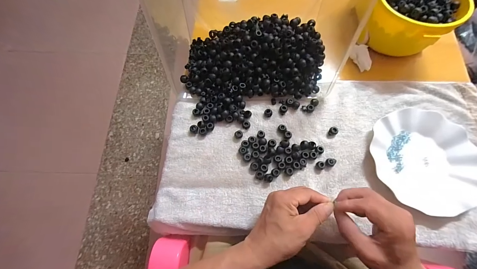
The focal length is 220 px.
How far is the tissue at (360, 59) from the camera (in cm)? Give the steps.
Opposite edges: (361, 44), (361, 72)
Real size ≈ 5.8 cm
Apparent size = 72 - 44 = 28 px
Depth = focal length × real size / apparent size = 220 × 5.8 / 28 = 45.6 cm
